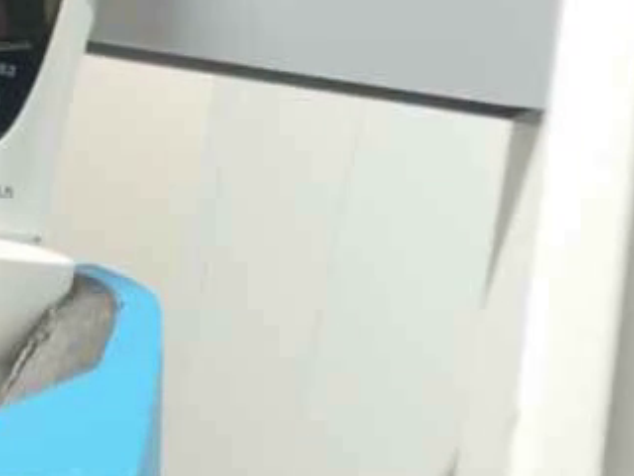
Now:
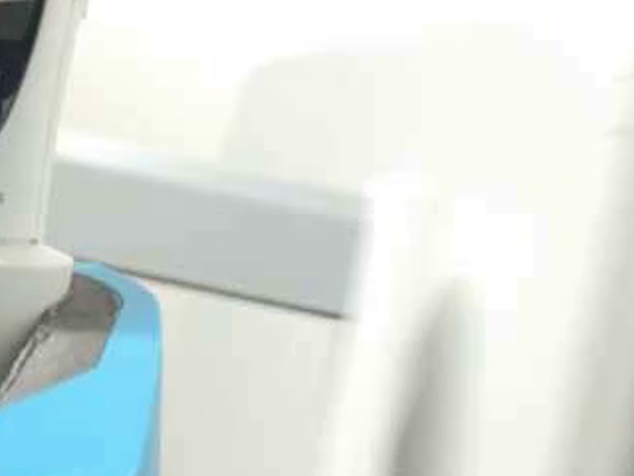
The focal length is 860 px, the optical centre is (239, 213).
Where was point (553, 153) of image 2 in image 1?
out of view
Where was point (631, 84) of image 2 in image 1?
out of view
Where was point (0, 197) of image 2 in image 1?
moved
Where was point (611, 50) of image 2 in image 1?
out of view
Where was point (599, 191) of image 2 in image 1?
out of view
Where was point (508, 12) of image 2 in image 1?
out of view
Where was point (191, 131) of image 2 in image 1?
out of view
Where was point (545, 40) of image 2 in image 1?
out of view
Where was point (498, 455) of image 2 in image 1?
out of view
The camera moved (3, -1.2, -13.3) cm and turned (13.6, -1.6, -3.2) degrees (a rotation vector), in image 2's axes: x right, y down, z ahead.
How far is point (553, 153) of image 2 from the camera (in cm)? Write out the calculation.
Same point in image 1: out of view, so can't triangulate
Estimated depth ≈ 32.8 cm
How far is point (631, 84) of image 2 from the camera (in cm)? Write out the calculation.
Same point in image 1: out of view, so can't triangulate
Estimated depth ≈ 30.2 cm
